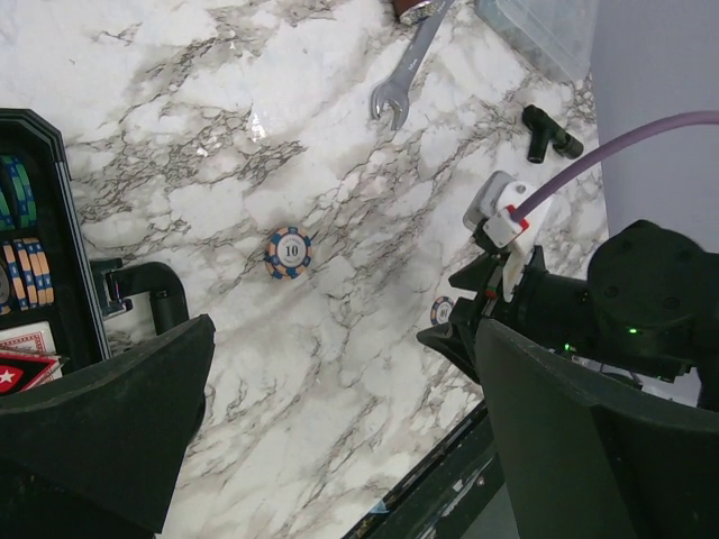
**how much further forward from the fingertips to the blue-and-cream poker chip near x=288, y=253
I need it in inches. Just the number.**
7

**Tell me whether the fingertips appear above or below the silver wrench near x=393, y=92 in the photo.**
Below

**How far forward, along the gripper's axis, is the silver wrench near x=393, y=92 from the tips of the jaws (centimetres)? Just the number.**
34

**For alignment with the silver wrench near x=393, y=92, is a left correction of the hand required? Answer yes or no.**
No

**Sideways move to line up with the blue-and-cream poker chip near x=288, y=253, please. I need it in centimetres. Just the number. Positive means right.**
-6

